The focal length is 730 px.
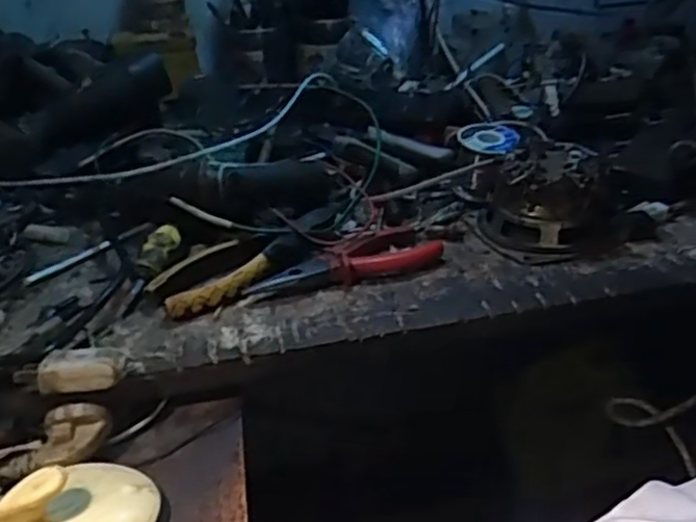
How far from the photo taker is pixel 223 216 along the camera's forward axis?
21.64 inches

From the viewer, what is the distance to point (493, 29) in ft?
2.879

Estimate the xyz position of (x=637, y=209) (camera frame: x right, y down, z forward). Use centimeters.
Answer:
(23.4, -4.2, 58.8)

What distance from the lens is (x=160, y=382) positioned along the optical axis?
450 millimetres

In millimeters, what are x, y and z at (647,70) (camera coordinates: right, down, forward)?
(333, -212, 807)

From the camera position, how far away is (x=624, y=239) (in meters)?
0.564

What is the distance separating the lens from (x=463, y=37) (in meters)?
0.903

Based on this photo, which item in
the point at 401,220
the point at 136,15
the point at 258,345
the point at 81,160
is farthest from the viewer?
the point at 136,15

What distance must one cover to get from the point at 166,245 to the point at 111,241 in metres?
0.062

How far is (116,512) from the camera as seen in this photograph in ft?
1.195

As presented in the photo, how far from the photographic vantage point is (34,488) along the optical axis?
35.4 centimetres

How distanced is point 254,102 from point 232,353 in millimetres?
509

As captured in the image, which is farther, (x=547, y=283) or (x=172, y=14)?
(x=172, y=14)

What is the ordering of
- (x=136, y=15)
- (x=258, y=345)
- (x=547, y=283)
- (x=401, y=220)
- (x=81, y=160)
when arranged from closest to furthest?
(x=258, y=345) → (x=547, y=283) → (x=401, y=220) → (x=81, y=160) → (x=136, y=15)

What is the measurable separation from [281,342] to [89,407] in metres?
0.119

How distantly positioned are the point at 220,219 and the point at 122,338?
0.119 metres

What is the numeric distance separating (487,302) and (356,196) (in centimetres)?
17.1

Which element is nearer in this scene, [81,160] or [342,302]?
[342,302]

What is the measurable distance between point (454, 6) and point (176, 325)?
28.87 inches

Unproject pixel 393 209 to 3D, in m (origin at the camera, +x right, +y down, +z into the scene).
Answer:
(0.037, -0.042, 0.595)

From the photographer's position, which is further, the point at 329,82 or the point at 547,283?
the point at 329,82

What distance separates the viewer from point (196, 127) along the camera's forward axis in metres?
0.807

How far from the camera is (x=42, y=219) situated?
2.113 ft
